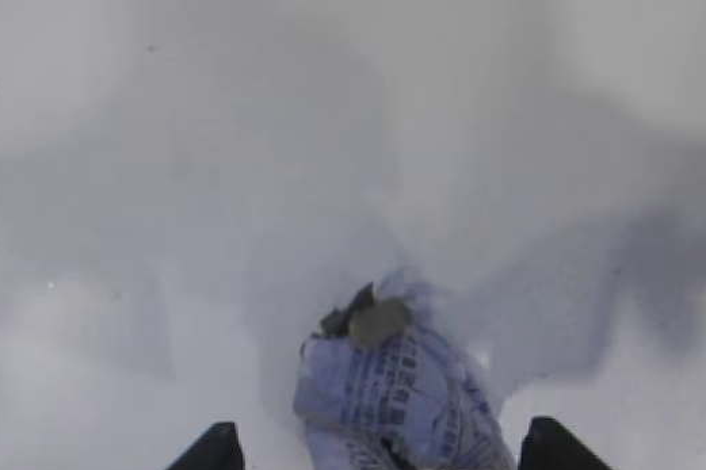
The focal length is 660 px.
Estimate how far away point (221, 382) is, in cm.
14.6
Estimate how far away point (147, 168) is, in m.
0.135
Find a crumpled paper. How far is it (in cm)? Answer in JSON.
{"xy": [397, 408], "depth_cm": 12.2}
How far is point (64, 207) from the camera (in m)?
0.137
